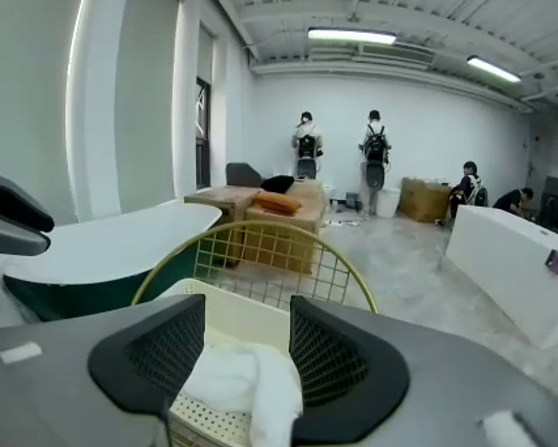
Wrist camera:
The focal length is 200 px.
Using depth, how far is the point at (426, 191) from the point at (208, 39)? roughly 382cm
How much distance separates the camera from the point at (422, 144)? Roughly 313cm from the viewpoint.
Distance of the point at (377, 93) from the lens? Maybe 295cm.
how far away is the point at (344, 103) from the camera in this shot I'd estimate 309cm.
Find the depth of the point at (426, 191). Approximately 279cm.
